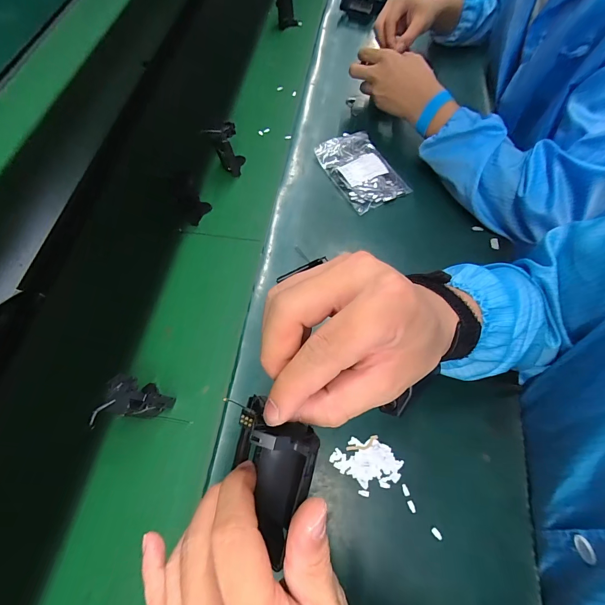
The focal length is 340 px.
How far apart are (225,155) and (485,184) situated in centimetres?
38.5

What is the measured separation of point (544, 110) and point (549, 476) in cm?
46.5

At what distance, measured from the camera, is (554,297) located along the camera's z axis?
310 mm

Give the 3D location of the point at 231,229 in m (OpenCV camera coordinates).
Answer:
(-0.110, -0.112, 0.517)

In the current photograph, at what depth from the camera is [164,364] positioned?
422mm

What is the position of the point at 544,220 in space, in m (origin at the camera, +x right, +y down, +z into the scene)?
(0.311, -0.105, 0.432)

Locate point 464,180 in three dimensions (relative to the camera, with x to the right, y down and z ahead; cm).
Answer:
(22.6, -17.0, 47.1)

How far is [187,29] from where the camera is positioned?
2.992 feet

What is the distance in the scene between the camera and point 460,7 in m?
0.57

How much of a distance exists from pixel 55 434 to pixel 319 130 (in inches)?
30.29

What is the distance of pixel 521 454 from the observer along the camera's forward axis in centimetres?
36.4

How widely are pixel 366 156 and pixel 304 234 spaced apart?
17.6 centimetres

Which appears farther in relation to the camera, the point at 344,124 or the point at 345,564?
the point at 344,124

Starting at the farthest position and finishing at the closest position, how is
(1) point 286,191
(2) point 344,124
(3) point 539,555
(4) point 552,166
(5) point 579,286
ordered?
(2) point 344,124 → (1) point 286,191 → (4) point 552,166 → (3) point 539,555 → (5) point 579,286

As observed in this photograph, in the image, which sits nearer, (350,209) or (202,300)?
(202,300)

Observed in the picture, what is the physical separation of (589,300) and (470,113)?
1.038ft

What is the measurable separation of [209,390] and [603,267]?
0.41 meters

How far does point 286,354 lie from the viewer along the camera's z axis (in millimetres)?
174

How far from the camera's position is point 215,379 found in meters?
0.42

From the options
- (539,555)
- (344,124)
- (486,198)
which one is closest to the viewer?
(539,555)

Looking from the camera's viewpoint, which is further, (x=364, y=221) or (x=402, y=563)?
(x=364, y=221)

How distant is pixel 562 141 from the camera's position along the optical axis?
401 millimetres

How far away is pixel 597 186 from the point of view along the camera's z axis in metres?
0.40
